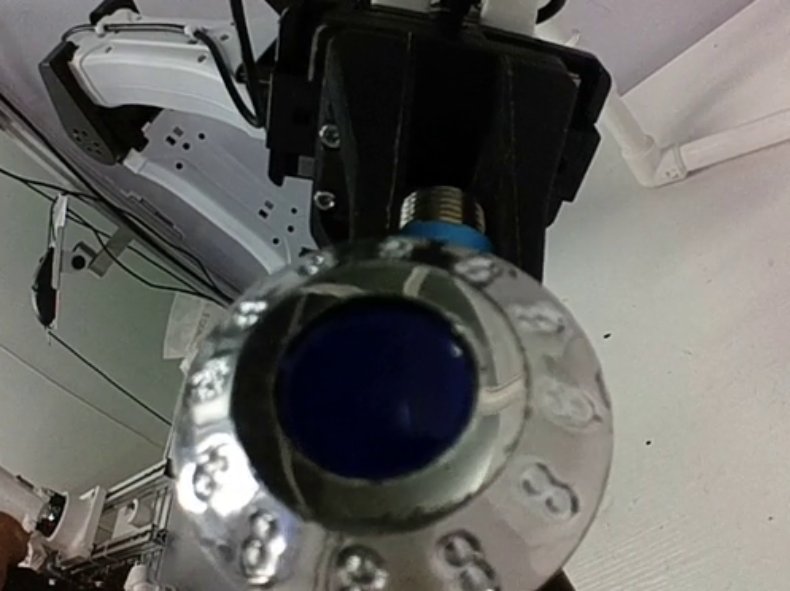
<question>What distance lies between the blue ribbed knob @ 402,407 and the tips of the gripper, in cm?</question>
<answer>It's 3.7 centimetres.</answer>
